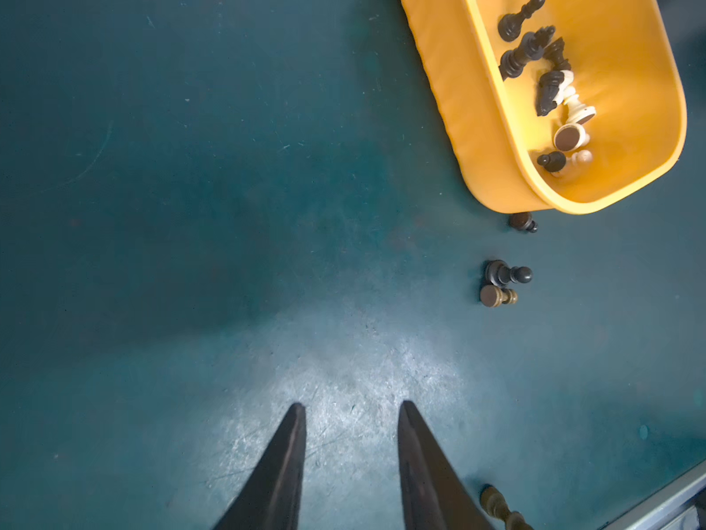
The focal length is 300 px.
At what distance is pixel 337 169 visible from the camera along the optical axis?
19.7cm

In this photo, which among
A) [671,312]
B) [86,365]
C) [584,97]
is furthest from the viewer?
[671,312]

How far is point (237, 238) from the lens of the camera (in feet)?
0.579

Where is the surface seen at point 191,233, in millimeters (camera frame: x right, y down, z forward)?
(-93, -17, 169)

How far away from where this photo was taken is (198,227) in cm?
17.0

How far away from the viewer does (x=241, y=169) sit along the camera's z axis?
17.9cm

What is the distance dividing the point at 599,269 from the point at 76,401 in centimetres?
38.2

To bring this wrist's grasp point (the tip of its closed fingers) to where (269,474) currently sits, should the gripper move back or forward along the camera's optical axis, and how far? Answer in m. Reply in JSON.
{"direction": "back", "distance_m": 0.029}

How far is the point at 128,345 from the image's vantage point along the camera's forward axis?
0.517 ft

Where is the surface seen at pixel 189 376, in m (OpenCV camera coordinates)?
(-0.091, 0.058, 0.166)

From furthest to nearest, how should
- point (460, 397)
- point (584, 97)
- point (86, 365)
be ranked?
1. point (584, 97)
2. point (460, 397)
3. point (86, 365)

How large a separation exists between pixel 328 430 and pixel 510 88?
10.80 inches

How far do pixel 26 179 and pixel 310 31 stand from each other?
0.591 feet

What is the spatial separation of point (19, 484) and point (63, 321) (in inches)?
2.85

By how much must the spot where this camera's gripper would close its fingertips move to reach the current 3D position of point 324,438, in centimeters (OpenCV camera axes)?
(-1.7, 5.2, 9.0)

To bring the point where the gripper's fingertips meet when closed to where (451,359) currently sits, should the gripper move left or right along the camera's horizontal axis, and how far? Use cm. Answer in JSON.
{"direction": "right", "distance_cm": 7.2}

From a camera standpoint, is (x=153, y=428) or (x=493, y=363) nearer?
(x=153, y=428)

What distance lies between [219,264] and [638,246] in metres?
0.365

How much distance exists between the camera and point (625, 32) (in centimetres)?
22.1

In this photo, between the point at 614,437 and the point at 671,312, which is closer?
the point at 614,437

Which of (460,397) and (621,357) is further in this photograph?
(621,357)

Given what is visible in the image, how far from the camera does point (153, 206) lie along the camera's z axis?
0.537ft

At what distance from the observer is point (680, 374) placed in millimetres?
291

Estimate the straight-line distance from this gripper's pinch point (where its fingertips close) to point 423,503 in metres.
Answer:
0.033

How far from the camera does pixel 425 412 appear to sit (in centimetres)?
20.8

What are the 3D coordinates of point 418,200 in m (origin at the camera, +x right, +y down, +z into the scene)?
(0.048, -0.044, 0.214)

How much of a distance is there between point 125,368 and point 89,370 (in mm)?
16
